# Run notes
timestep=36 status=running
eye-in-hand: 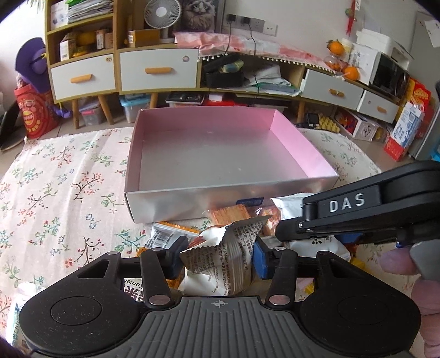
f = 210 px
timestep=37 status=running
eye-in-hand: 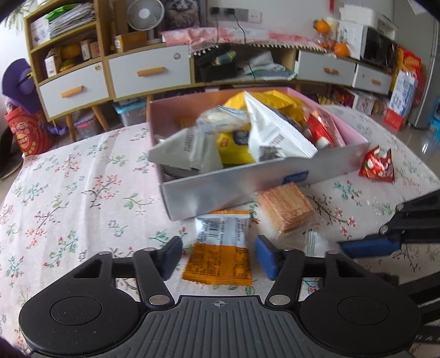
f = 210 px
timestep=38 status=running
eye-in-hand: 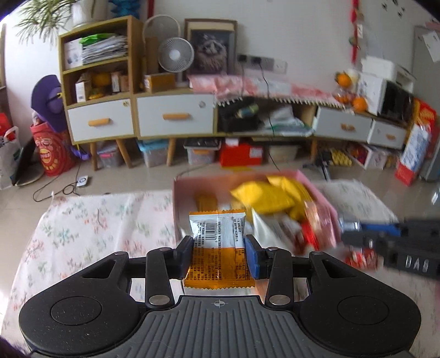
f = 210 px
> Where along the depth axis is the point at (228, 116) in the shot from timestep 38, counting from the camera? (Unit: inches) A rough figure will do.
The distance from the camera to the point at (228, 116) in the shot from timestep 38 is 37 inches.
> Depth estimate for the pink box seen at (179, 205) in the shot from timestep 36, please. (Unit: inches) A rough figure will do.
Relative to the camera, the pink box seen at (179, 205) in the shot from timestep 36 sits at a depth of 8 inches.
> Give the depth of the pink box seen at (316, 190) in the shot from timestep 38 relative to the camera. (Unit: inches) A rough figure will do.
In camera coordinates, the pink box seen at (316, 190) in the shot from timestep 38 has a depth of 14 inches.
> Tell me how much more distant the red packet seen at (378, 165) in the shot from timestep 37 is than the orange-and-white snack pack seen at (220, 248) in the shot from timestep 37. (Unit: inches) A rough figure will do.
The difference in camera distance, the red packet seen at (378, 165) in the shot from timestep 37 minus the orange-and-white snack pack seen at (220, 248) in the shot from timestep 37, is 2 inches.
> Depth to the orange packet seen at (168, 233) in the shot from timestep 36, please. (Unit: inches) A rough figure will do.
The scene depth at the orange packet seen at (168, 233) in the shot from timestep 36 is 8 inches.
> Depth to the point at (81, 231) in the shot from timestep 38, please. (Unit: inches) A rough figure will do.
The image puts the point at (81, 231) in the shot from timestep 38 at a depth of 12 inches.
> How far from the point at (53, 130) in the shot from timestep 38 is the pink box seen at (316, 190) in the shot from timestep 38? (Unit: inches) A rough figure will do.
The distance from the pink box seen at (316, 190) in the shot from timestep 38 to the point at (53, 130) in the shot from timestep 38 is 49 inches.
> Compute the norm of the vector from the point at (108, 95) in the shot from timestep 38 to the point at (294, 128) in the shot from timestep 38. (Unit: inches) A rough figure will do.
The 3D distance between the point at (108, 95) in the shot from timestep 38 and the point at (294, 128) in the shot from timestep 38 comes to 38 inches.
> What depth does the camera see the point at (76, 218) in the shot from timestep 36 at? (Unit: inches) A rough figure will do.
By my estimate, the point at (76, 218) in the shot from timestep 36 is 8 inches from the camera.
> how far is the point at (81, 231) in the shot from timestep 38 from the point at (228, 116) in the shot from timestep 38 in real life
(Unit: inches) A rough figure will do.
The Euclidean distance from the point at (228, 116) in the shot from timestep 38 to the point at (81, 231) in the shot from timestep 38 measures 33 inches.
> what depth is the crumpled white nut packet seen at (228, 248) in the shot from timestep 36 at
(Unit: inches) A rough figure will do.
The depth of the crumpled white nut packet seen at (228, 248) in the shot from timestep 36 is 5 inches.
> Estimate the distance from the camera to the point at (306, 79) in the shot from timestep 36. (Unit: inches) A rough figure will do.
The estimated depth of the point at (306, 79) in the shot from timestep 36 from the camera is 35 inches.
